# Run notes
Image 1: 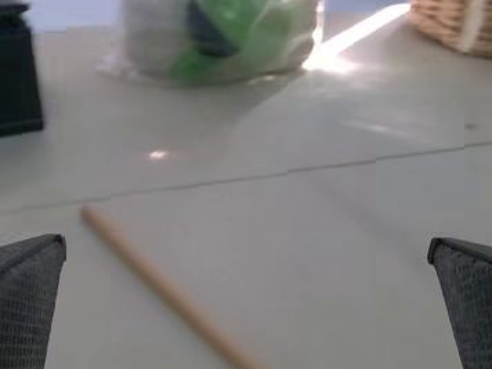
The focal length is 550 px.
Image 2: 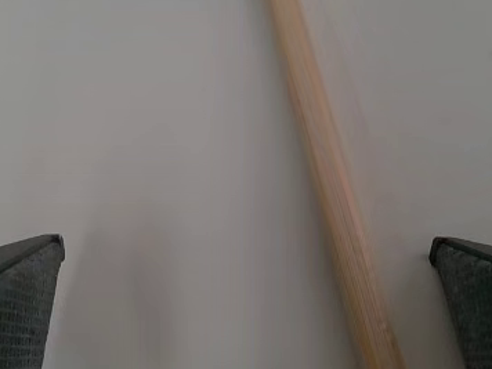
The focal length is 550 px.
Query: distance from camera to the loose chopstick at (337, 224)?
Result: 10.7 cm
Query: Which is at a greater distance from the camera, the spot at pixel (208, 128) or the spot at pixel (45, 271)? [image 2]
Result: the spot at pixel (208, 128)
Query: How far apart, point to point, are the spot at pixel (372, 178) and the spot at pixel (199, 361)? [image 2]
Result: 4.9 cm
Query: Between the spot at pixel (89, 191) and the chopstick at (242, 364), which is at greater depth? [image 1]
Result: the spot at pixel (89, 191)
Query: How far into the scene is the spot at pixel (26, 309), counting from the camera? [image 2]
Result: 8.0 cm
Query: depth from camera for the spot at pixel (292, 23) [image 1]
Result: 50.4 cm
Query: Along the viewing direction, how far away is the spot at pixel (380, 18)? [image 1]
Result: 71.4 cm
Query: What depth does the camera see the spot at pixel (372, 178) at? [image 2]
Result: 11.2 cm
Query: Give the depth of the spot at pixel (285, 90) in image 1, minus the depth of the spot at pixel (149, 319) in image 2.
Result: 40.4 cm
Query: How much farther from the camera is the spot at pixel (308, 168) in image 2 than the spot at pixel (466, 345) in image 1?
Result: 2.1 cm
